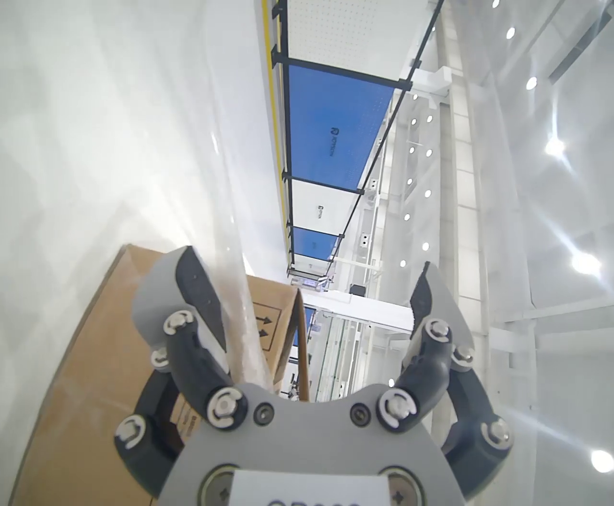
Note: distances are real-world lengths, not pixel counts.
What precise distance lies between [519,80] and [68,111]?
23.977 feet

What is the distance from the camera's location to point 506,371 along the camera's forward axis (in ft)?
13.370

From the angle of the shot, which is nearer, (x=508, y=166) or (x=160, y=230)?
(x=160, y=230)

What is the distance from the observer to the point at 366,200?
279.53 inches

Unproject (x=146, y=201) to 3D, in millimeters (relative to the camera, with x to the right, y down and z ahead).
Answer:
(-157, -49, 209)

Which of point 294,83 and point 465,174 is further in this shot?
point 465,174

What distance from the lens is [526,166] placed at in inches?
173.64

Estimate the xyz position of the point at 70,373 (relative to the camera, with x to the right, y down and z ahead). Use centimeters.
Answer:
(-18.1, 9.0, 15.7)

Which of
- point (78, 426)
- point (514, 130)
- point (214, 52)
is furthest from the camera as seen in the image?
point (514, 130)

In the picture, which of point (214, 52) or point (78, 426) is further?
point (214, 52)

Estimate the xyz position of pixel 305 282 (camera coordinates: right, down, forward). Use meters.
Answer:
(-0.207, 0.911, 6.998)

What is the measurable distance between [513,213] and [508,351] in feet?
9.147

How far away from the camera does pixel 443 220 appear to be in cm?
577.6

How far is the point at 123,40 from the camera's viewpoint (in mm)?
145

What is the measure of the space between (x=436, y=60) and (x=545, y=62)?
2664 millimetres

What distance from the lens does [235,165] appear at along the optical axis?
1790mm

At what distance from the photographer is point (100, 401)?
0.151 m

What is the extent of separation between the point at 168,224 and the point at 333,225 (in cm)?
407.3

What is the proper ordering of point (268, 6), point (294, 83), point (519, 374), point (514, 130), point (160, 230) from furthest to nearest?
1. point (514, 130)
2. point (519, 374)
3. point (294, 83)
4. point (268, 6)
5. point (160, 230)

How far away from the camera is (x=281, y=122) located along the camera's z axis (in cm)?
252.1

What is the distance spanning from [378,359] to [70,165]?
298.13 inches

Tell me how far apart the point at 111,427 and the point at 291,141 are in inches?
115.84

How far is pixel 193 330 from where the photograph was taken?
78mm
